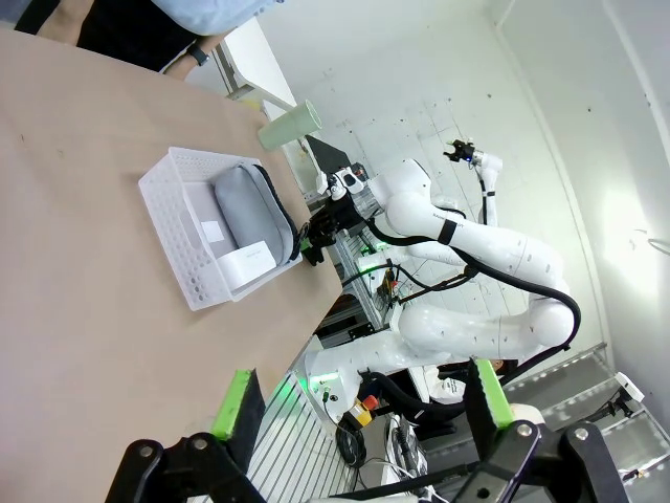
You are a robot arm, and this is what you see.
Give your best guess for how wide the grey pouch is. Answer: 0.10 metres
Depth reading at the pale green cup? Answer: I'd estimate 0.95 metres.
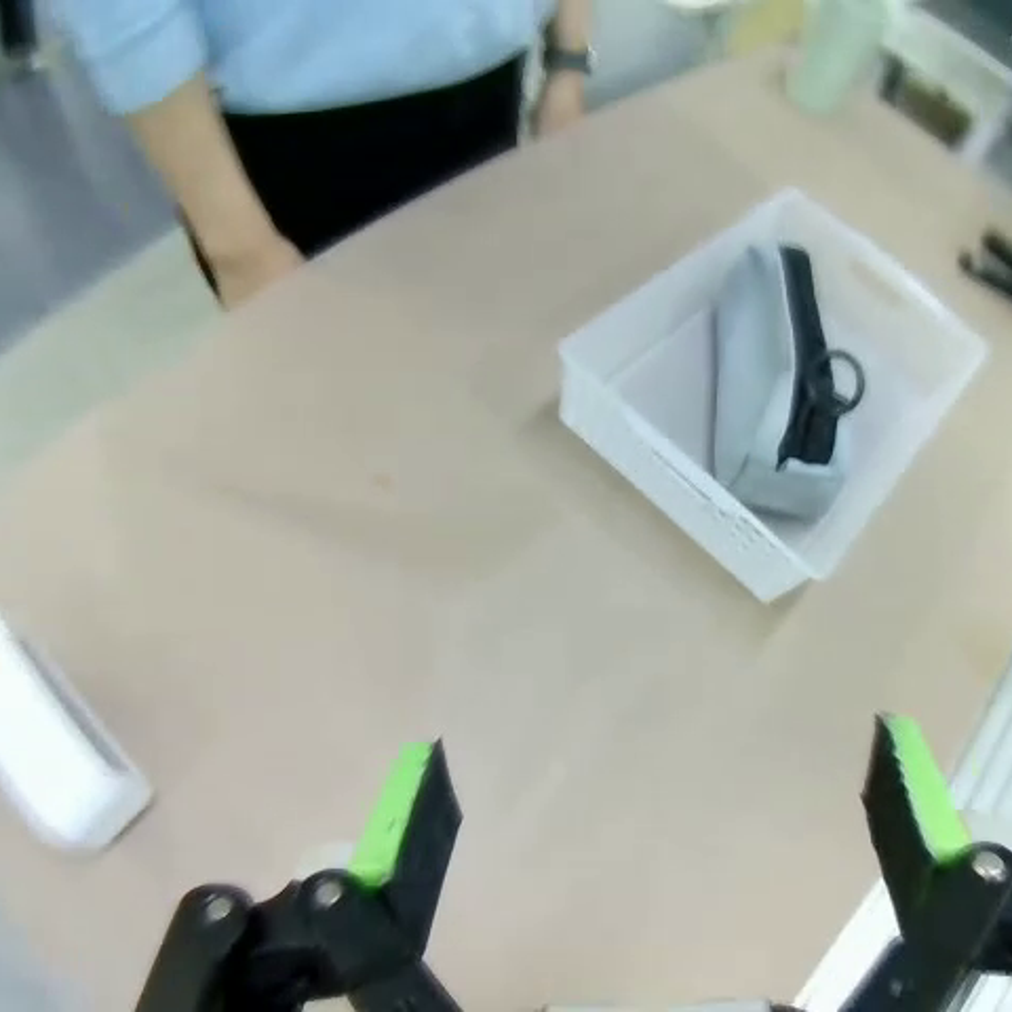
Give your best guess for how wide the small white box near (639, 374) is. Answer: 0.22 metres
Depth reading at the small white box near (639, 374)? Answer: I'd estimate 0.56 metres.
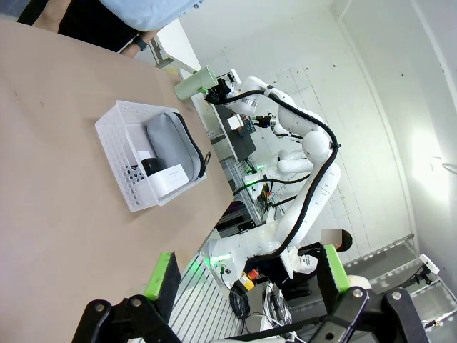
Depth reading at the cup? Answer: I'd estimate 0.96 metres.
